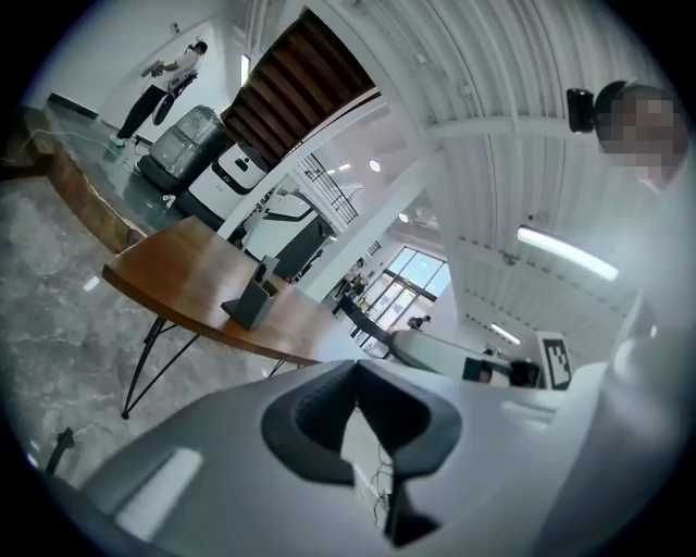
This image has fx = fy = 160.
the pen @ 260,270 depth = 0.34 m
camera distance pixel 430,275 minus pixel 264,185 = 5.87 m
pixel 386,181 depth (from camera) = 6.36 m
depth at pixel 322,344 = 0.57 m
estimated depth of pixel 258,322 = 0.36 m
